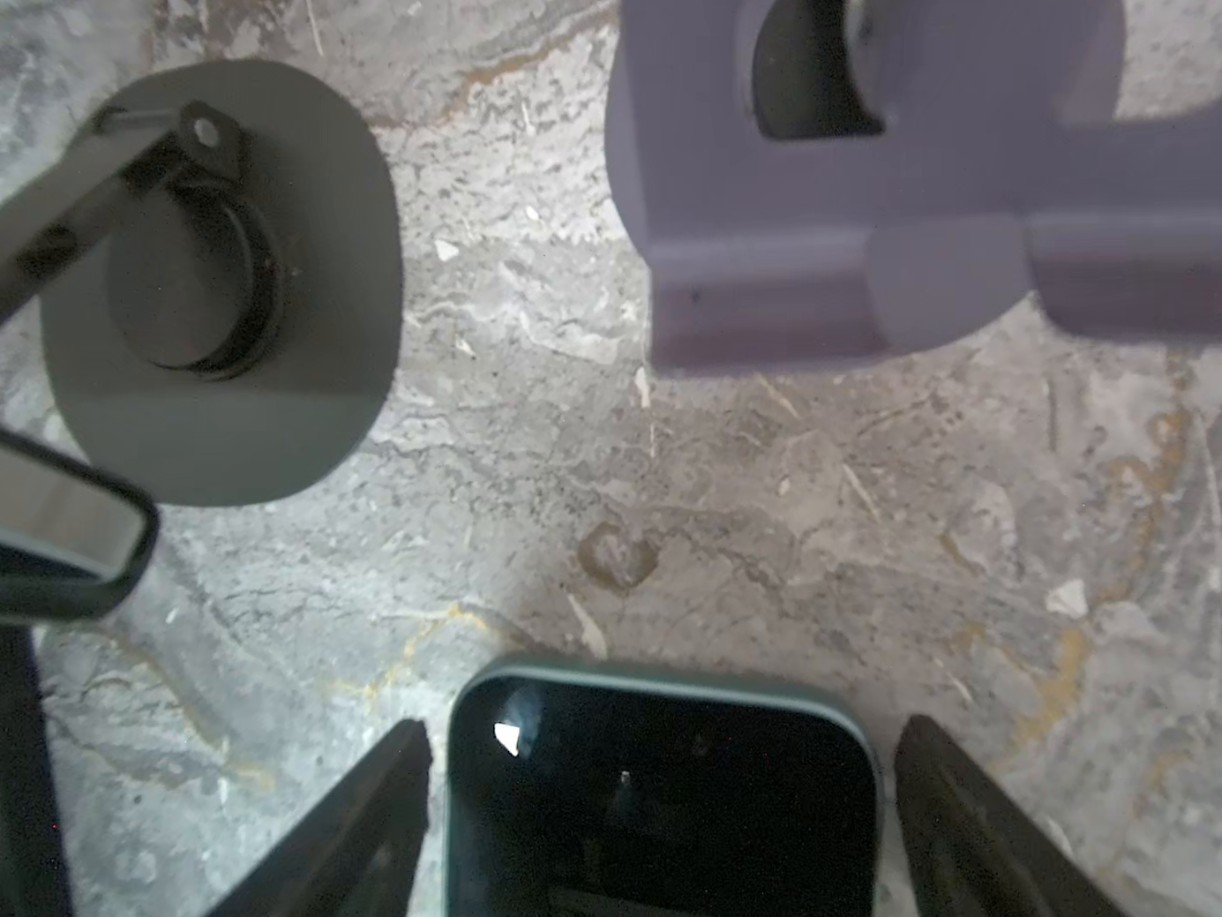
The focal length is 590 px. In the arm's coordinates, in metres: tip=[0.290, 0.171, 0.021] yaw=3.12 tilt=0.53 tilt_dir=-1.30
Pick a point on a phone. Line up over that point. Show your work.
Phone: pixel (663, 808)
Where the gripper would land: (673, 751)
Gap right in the picture ≈ -0.001 m
Gap up in the picture ≈ -0.009 m
Picture right, in the arm's axes = (cos(yaw), sin(yaw)) = (cos(3.12), sin(3.12)) = (-1.000, 0.022)
Picture up, in the arm's axes = (-sin(yaw), cos(yaw)) = (-0.022, -1.000)
Move = gap right · picture right + gap up · picture up = -0.001 · (-1.000, 0.022) + (-0.009) · (-0.022, -1.000) = (0.001, 0.009) m
Goal = tip + move = (0.290, 0.171) + (0.001, 0.009) = (0.291, 0.180) m
Length of the move = √(0.001² + 0.009²) = 0.009 m
Lined up already (within 0.02 m)? 0.009 < 0.02, so yes
